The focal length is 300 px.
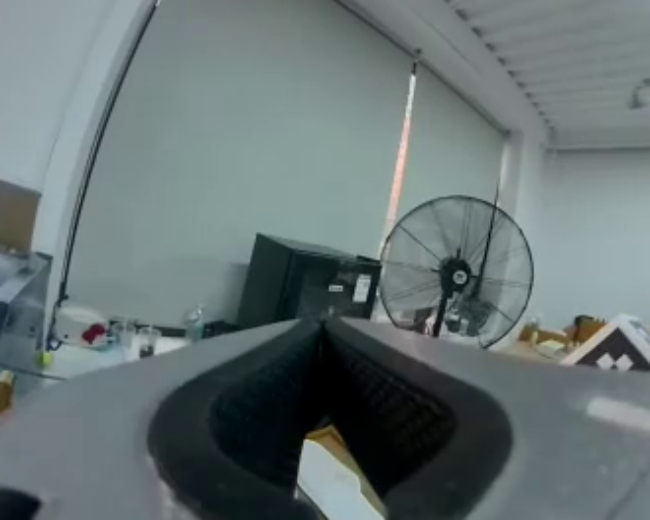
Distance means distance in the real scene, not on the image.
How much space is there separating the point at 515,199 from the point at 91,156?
3.750 metres

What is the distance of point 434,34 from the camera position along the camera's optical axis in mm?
1683

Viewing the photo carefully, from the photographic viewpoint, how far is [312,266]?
102.6 cm

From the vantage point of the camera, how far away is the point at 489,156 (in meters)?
2.873

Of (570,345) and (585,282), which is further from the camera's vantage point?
(585,282)

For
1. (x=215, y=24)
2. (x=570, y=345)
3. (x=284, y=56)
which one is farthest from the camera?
(x=570, y=345)

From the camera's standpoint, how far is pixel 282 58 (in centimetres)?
136.5

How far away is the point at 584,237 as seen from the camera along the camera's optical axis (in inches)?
127.43

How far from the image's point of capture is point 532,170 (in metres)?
3.186

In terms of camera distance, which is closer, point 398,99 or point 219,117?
point 219,117

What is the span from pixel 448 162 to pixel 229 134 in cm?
191.2

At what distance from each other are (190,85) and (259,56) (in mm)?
415

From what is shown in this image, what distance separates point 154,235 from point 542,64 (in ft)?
11.303

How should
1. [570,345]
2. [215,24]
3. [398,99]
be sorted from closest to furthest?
[215,24]
[398,99]
[570,345]

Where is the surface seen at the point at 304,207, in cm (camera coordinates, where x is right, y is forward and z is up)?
(-11.9, 168.3, 29.4)

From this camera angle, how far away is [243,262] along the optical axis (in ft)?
5.125

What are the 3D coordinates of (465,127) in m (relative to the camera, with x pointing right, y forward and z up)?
(1.374, 2.491, 1.210)

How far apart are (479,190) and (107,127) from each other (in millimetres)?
3144

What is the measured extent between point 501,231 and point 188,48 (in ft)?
5.929

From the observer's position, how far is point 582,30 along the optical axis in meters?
1.459

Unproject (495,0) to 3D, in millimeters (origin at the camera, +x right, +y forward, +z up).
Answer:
(1327, 1480, 1834)

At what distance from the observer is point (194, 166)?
1.290 meters
